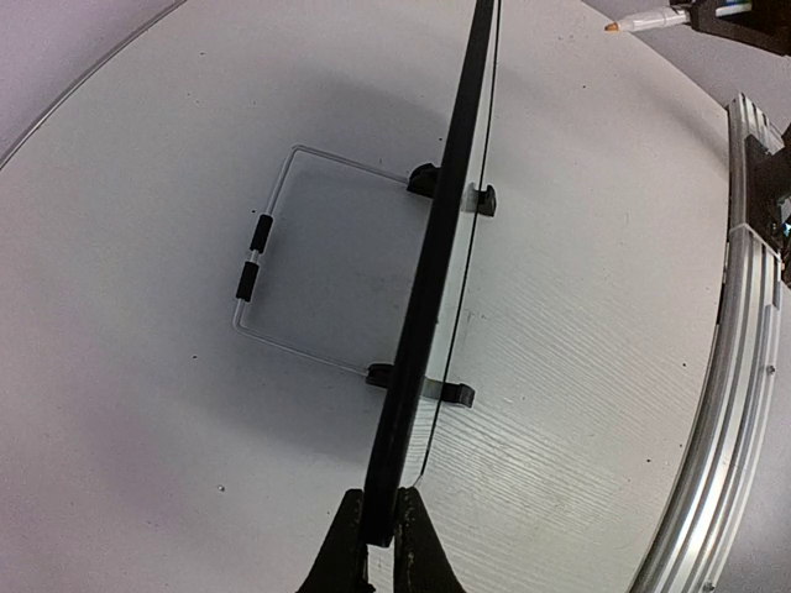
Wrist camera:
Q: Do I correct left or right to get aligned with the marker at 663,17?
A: Right
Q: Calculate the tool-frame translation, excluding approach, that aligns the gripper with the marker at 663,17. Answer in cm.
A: Right: 13.1 centimetres, up: 14.3 centimetres
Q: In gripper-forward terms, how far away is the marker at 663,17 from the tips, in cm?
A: 11.9 centimetres
